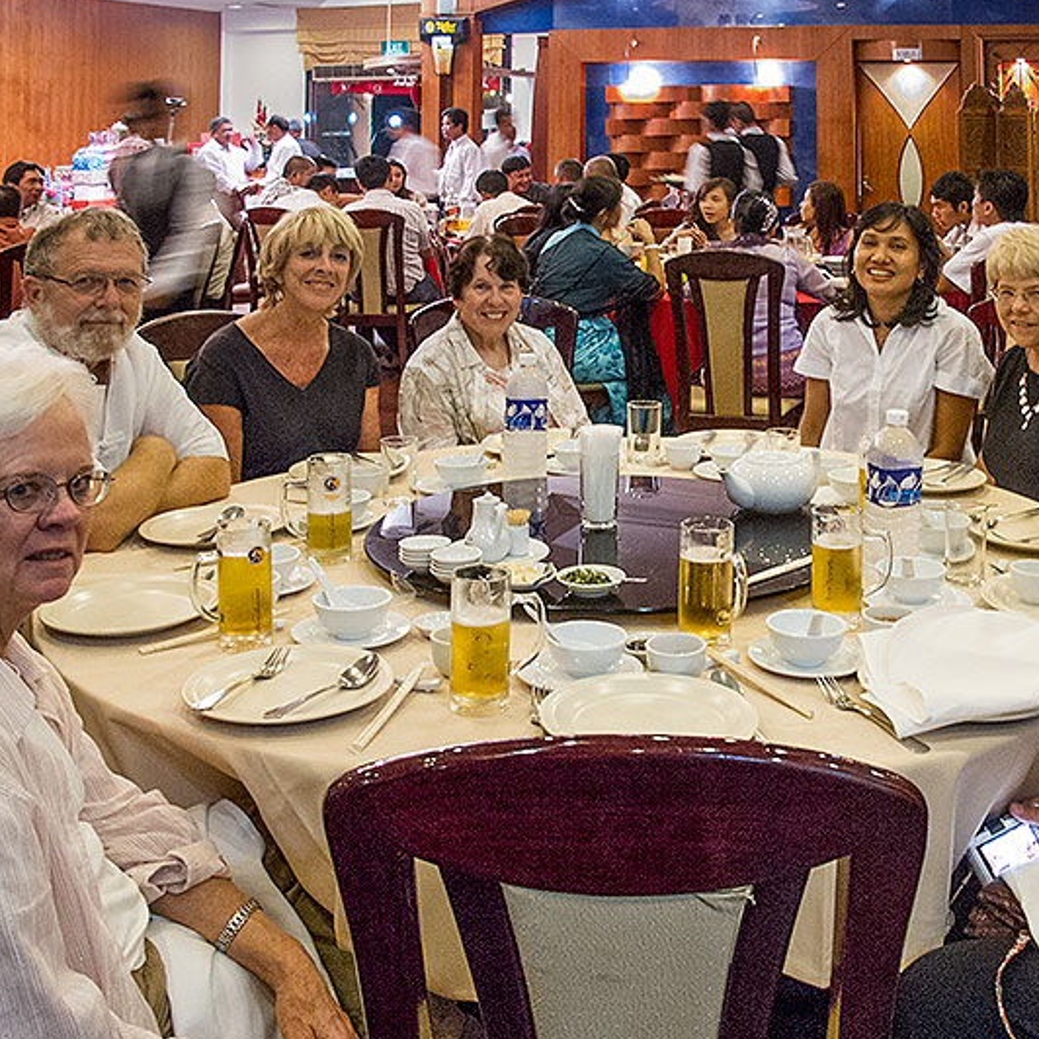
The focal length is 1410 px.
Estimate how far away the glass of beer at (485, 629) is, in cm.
172.8
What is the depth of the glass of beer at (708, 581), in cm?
196.4
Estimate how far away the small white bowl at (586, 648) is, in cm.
182.6
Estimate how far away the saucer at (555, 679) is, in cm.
183.0
